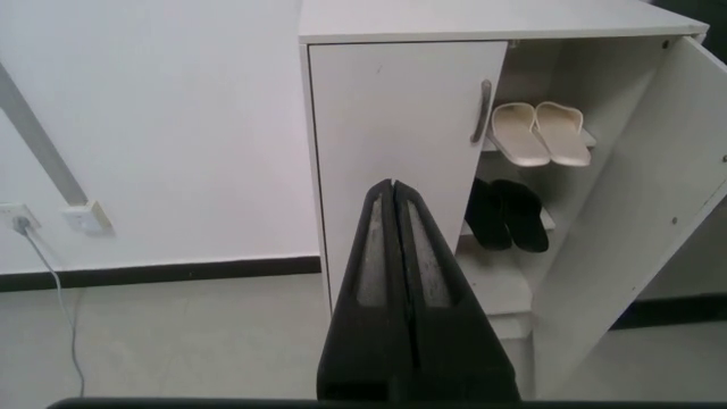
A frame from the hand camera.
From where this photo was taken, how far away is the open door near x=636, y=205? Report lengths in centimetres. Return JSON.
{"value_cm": 54.8}
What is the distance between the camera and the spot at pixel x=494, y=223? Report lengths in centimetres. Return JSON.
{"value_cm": 73.5}
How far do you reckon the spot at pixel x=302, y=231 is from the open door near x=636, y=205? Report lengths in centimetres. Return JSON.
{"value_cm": 69.8}
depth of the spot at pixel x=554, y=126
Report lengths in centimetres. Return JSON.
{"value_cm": 60.7}
